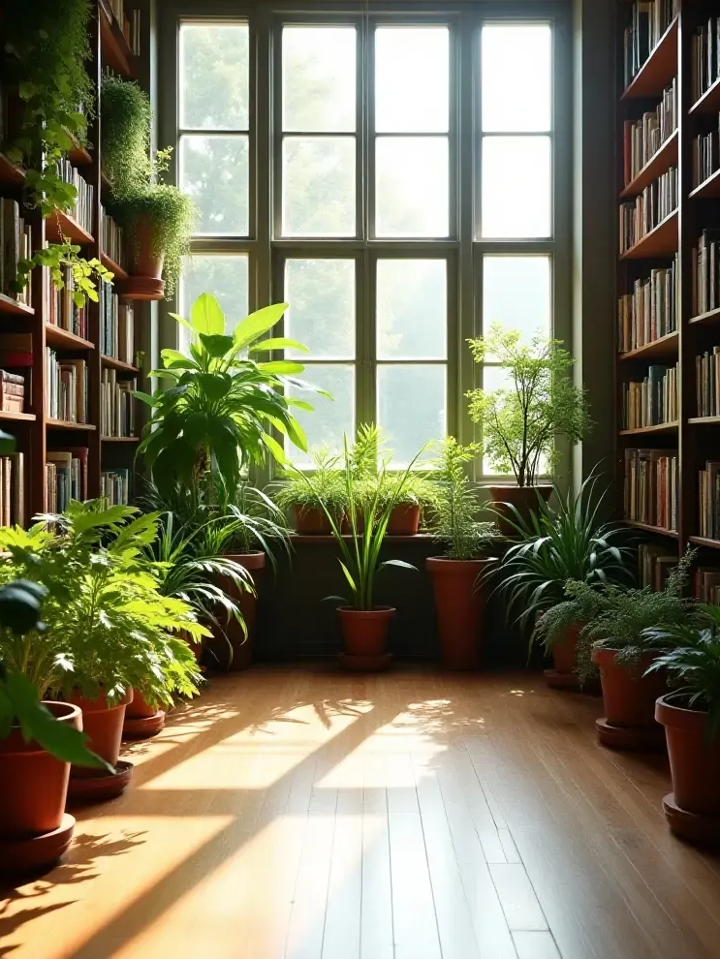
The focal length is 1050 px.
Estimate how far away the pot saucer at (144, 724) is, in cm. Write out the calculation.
Opposite edges: (123, 728), (164, 725)
Real size ~ 15.8 cm
Size in the image = sqrt((164 - 123)**2 + (728 - 725)**2) = 41 px
Depth = focal length * real size / size in the image = 1050 * 15.8 / 41 = 404.6 cm
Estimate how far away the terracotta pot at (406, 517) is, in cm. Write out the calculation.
Opposite edges: (388, 519), (420, 519)
Real size ~ 17.0 cm
Size in the image = 420 - 388 = 32 px
Depth = focal length * real size / size in the image = 1050 * 17.0 / 32 = 557.8 cm
